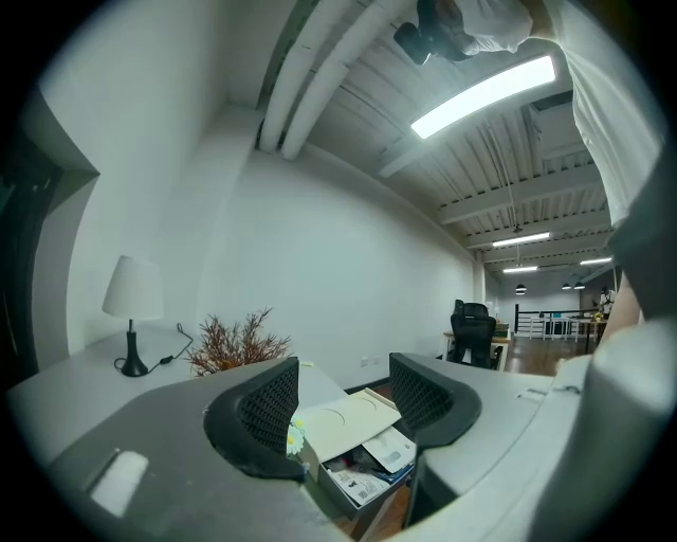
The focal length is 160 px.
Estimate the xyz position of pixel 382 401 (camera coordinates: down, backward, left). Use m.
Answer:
(0.344, -0.349, -0.112)

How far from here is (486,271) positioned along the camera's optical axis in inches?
167.23

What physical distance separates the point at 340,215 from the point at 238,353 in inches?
59.49

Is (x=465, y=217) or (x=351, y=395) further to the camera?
(x=465, y=217)

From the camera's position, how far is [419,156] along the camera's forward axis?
4.464ft

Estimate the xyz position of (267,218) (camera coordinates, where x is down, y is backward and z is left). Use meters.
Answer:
(-0.443, -1.217, 0.603)

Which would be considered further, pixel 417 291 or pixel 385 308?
pixel 417 291

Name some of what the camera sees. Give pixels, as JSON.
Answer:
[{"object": "drawer", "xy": [364, 470]}]

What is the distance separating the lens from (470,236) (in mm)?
3397

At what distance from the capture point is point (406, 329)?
6.701ft

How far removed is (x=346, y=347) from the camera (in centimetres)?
153.1

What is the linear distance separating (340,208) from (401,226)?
3.258ft

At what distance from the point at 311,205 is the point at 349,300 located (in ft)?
3.244

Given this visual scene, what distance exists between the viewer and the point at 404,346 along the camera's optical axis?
2.013 meters

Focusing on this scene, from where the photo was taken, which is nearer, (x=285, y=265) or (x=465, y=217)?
(x=285, y=265)

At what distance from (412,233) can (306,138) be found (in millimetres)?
1833

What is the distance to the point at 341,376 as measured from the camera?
4.850ft

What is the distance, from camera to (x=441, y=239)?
2.750 metres
